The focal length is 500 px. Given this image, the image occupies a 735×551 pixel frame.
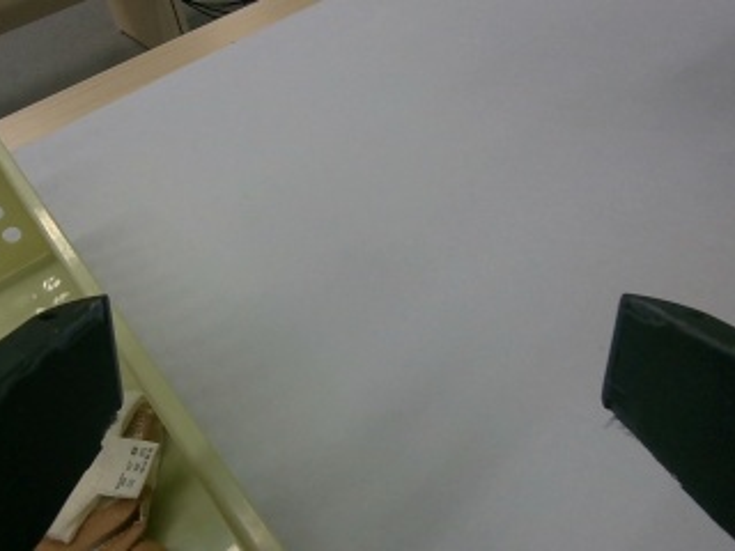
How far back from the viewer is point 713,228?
254mm

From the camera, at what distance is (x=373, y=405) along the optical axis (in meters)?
0.203

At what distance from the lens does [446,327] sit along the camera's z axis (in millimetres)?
224

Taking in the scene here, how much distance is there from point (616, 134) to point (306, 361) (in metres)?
0.225

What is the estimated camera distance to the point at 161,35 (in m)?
1.702

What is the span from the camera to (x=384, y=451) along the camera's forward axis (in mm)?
191

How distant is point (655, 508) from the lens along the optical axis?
0.177 m

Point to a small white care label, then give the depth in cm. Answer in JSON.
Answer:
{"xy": [129, 467], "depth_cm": 16.6}

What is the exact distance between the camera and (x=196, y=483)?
0.594ft

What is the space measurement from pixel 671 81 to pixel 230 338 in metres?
0.316

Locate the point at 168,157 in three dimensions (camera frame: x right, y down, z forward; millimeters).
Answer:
(-129, -77, 313)

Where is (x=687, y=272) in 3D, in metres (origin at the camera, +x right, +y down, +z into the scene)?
(0.143, -0.002, 0.237)

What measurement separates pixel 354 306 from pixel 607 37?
29.2 centimetres

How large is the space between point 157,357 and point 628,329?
0.645ft

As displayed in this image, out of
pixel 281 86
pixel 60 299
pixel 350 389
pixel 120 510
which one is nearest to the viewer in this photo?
pixel 120 510

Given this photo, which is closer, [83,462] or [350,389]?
[83,462]

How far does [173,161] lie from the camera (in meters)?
0.310

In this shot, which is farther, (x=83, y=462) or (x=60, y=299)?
(x=60, y=299)
